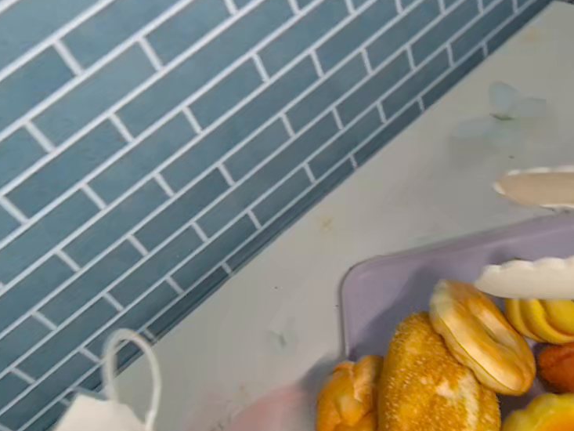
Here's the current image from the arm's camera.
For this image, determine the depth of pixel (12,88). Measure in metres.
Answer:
0.459
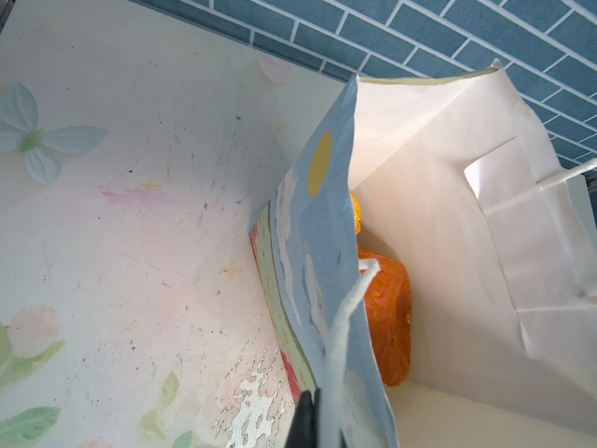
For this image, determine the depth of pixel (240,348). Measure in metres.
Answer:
0.327
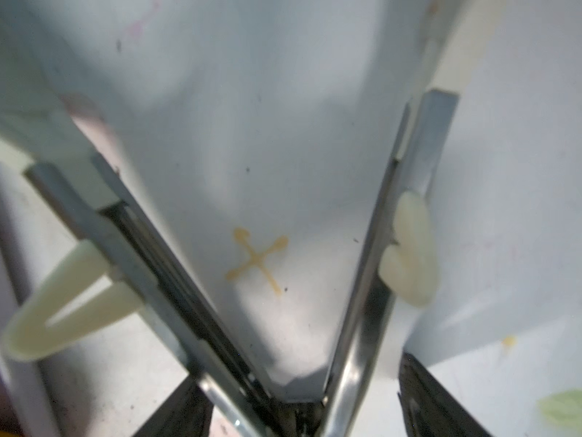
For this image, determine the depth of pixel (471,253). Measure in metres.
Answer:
0.077
